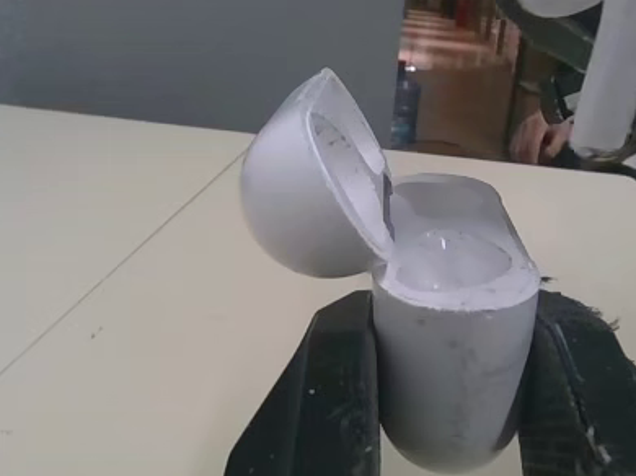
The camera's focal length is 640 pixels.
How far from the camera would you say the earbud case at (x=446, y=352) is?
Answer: about 72 millimeters
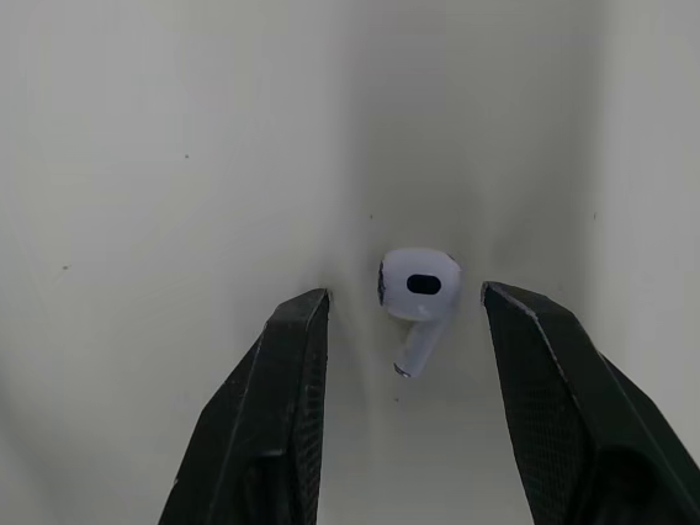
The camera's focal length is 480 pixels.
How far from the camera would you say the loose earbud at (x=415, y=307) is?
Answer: about 96 millimeters
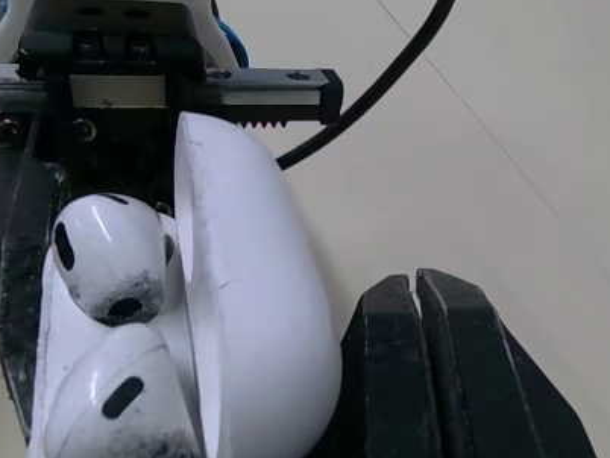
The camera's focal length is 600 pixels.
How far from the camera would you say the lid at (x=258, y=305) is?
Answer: about 62 millimeters
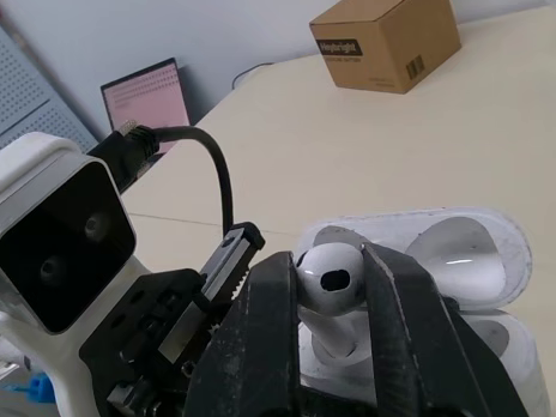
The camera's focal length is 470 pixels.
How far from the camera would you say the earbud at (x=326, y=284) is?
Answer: about 94 millimeters
